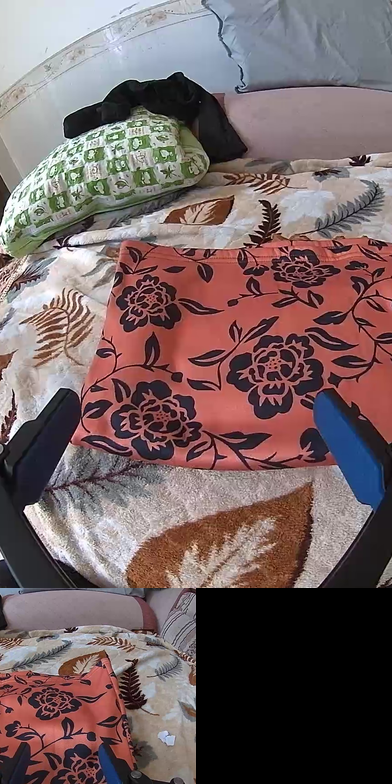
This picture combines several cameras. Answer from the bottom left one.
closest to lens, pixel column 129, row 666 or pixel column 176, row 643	Pixel column 129, row 666
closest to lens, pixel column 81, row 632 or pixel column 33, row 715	Pixel column 33, row 715
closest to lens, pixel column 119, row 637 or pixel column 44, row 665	Pixel column 44, row 665
